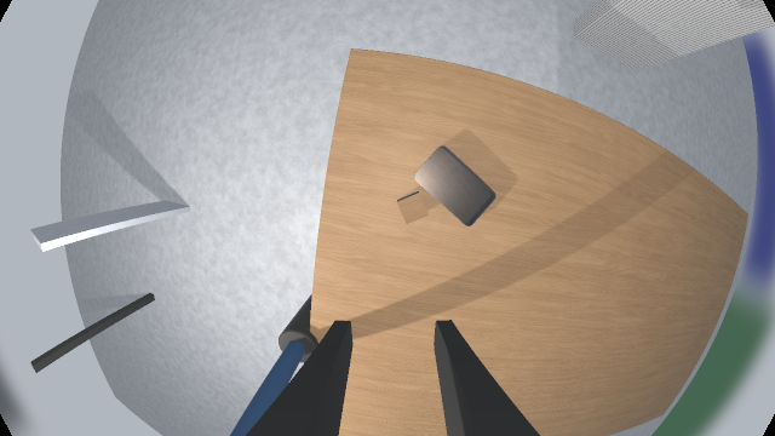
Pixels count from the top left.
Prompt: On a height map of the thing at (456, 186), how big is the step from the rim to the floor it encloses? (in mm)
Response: 24 millimetres

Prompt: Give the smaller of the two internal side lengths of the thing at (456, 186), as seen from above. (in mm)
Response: 71 millimetres

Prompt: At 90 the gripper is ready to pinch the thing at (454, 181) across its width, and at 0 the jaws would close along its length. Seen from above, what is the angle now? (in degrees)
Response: 41°

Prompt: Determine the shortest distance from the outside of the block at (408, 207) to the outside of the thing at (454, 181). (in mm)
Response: 10 millimetres

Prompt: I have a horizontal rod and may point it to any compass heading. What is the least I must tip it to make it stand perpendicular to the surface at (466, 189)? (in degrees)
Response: 90°

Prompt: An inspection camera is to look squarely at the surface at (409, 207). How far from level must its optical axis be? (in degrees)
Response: 90°

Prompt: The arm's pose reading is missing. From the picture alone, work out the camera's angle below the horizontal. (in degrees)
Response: 80°

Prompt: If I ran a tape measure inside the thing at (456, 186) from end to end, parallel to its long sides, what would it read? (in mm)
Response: 124 millimetres

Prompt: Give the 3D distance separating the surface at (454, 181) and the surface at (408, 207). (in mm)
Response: 96 millimetres

